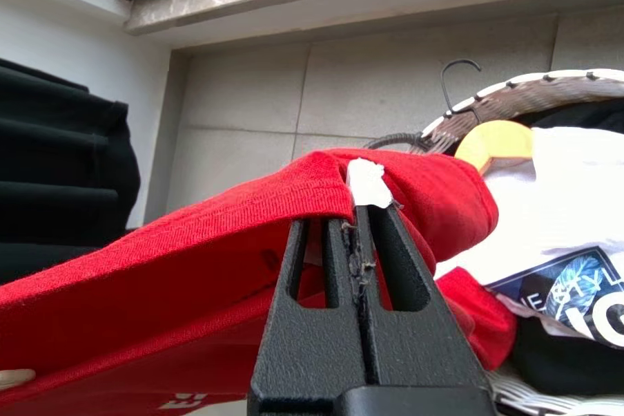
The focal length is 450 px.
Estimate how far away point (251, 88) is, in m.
1.30
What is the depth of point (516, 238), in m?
0.46
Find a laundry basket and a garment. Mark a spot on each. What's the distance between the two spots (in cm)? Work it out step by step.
Laundry basket: at (533, 92), depth: about 51.0 cm
Garment: at (607, 251), depth: about 42.0 cm
Gap in the image plane: about 17.1 cm
Depth gap = 51.0 - 42.0 = 9.0 cm
Distance = sqrt(gap in the image plane^2 + depth gap^2) = sqrt(17.1^2 + 9.0^2) = 19.3 cm
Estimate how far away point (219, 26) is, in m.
1.20
